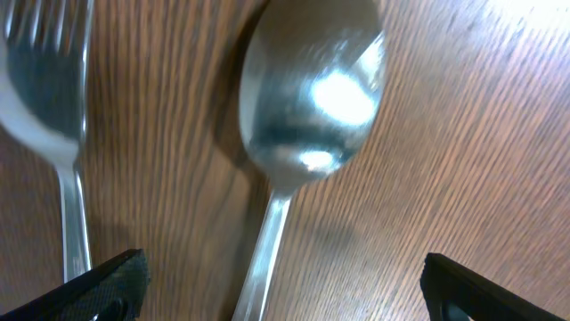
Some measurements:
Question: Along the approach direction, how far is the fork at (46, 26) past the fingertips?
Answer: 2.2 cm

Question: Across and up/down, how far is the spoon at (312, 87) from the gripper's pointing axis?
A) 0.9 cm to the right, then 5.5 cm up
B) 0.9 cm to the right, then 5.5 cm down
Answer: A)

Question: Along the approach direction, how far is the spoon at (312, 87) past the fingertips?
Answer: 1.2 cm

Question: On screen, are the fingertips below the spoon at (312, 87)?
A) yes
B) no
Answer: A)

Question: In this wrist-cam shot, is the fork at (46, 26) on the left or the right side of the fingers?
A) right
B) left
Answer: B)

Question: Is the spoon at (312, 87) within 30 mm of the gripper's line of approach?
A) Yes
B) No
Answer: B)

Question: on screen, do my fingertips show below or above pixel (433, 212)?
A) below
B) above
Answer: A)

